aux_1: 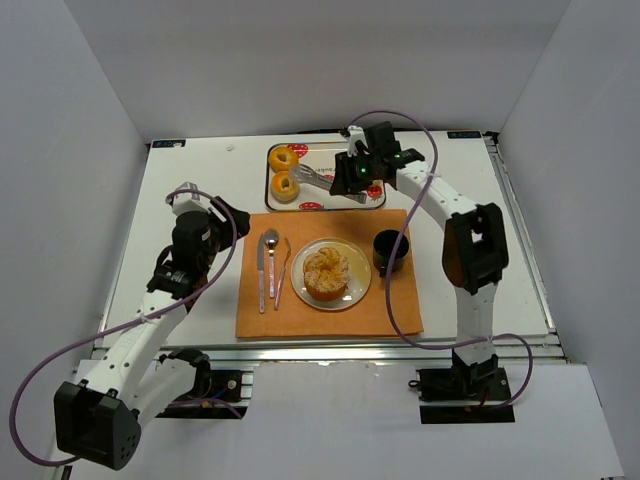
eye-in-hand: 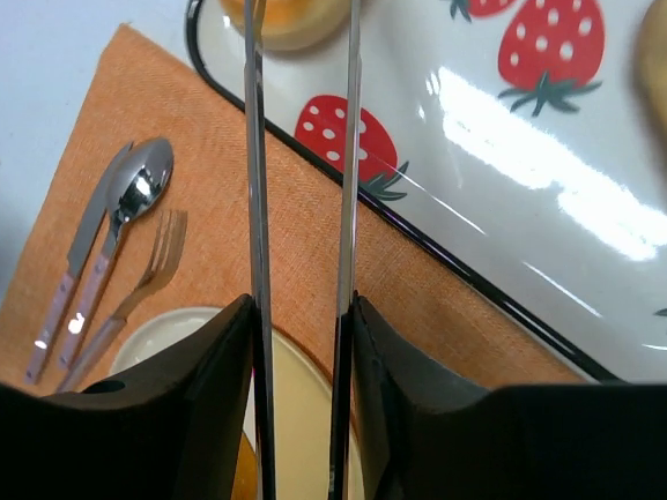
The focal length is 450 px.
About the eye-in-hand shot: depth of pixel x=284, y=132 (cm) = 26.4
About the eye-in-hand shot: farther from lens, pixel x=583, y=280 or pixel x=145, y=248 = pixel x=145, y=248
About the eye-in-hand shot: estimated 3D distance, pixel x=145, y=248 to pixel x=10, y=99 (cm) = 19.7
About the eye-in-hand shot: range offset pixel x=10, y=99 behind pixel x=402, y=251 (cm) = 13.5
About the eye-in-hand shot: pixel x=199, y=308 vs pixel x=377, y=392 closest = pixel x=377, y=392
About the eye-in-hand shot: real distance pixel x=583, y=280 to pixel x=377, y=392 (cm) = 18.1
